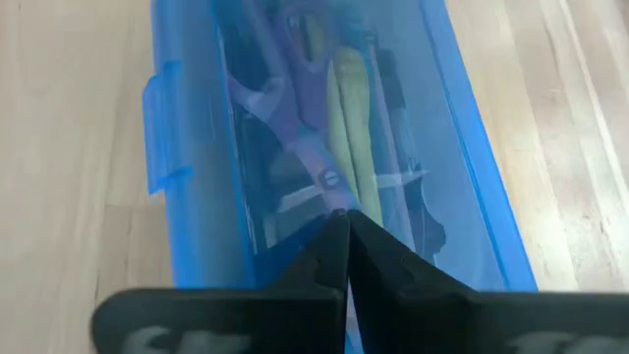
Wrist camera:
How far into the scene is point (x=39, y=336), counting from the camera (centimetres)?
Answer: 11.1 cm.
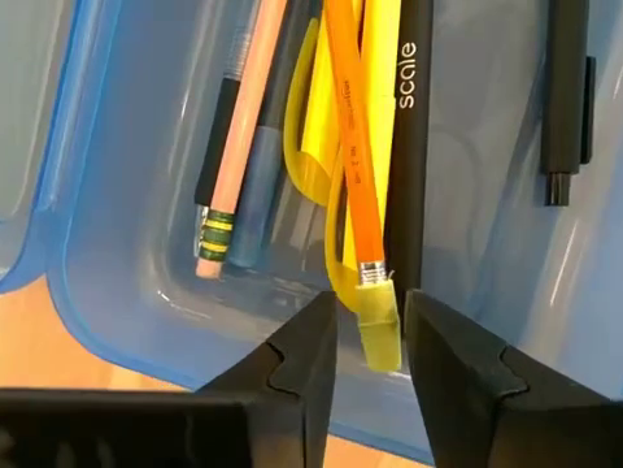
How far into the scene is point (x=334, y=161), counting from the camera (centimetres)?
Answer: 12.1 cm.
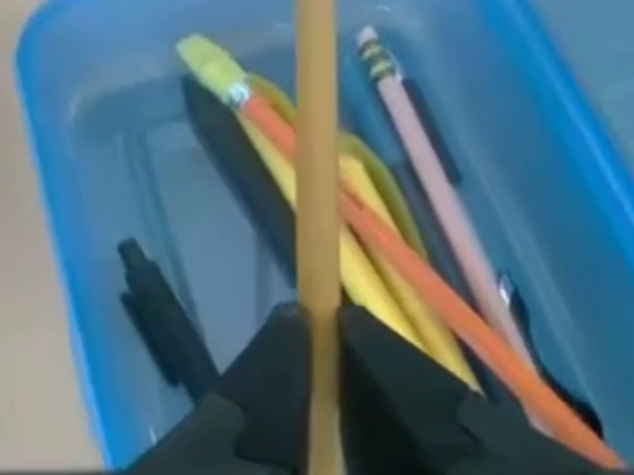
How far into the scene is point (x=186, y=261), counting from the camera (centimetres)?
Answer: 19.7 cm.
